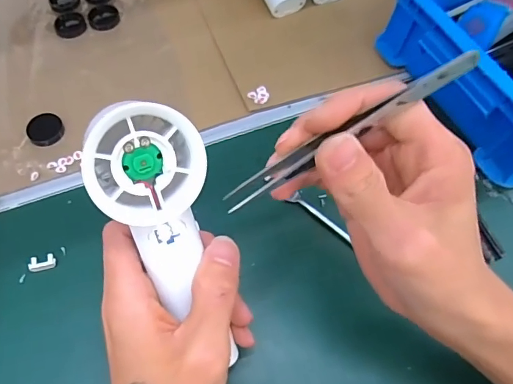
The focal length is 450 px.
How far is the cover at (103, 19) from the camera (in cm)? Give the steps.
Edge pixels: (87, 17), (120, 17)
Physical span across the view: about 3.2 cm
Span in the image = 120 - 87 = 33 px
Depth = focal length * physical span / span in the image = 450 * 3.2 / 33 = 43.6 cm
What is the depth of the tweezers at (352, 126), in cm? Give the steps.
Edge pixels: (229, 209), (479, 58)
Physical span across the view: about 13.6 cm
Span in the image = sqrt((479 - 229)^2 + (209 - 58)^2) = 292 px
Depth = focal length * physical span / span in the image = 450 * 13.6 / 292 = 21.0 cm
